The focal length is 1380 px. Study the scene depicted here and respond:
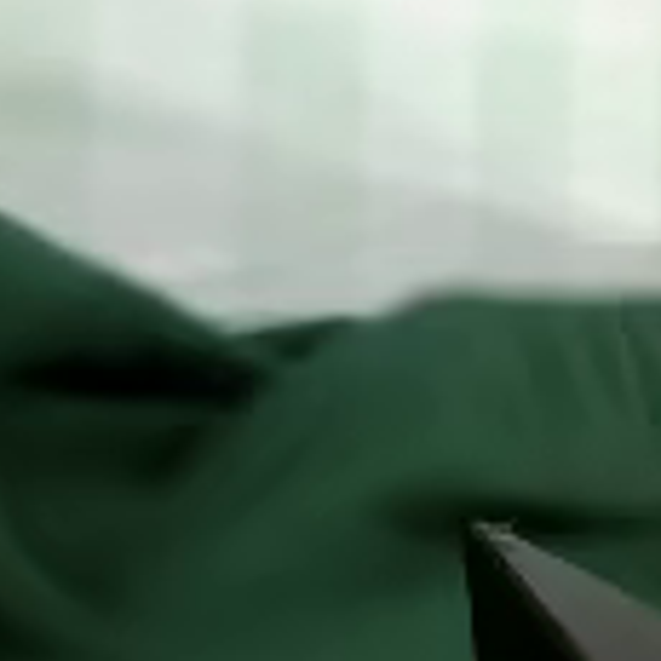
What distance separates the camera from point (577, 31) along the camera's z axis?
1.347 ft

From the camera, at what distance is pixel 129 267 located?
318 mm

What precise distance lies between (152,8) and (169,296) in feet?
0.220

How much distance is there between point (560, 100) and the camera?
1.336ft

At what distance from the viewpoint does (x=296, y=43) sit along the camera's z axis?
346 millimetres

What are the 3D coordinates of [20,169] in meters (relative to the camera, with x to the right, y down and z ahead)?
(-0.068, -0.035, 0.299)

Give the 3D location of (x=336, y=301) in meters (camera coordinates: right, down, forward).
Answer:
(0.001, -0.007, 0.358)

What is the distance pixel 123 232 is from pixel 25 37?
0.161ft

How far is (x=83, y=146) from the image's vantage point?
309 millimetres

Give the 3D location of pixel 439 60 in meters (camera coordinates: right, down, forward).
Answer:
(0.029, -0.073, 0.377)

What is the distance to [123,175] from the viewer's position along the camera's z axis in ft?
1.038

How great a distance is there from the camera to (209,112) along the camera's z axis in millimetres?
331

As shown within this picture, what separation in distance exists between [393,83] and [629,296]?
0.367 ft

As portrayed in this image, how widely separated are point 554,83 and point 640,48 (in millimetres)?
40

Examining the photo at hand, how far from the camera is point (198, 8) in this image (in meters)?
0.328

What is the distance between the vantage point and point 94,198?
12.27 inches

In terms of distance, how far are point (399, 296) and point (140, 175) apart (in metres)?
0.085

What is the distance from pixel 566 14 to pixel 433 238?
0.270ft
